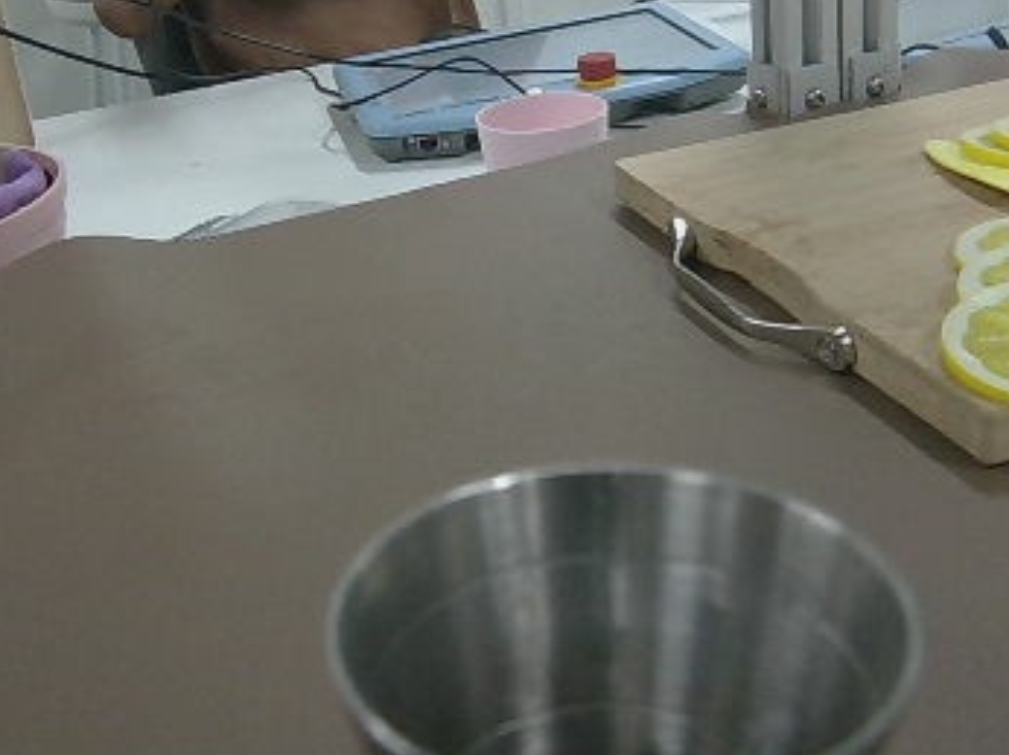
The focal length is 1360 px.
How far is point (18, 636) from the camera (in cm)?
32.8
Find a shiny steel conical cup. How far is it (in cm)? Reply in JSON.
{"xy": [625, 683], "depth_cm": 22.3}
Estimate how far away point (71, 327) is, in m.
0.499
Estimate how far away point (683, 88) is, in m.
0.983
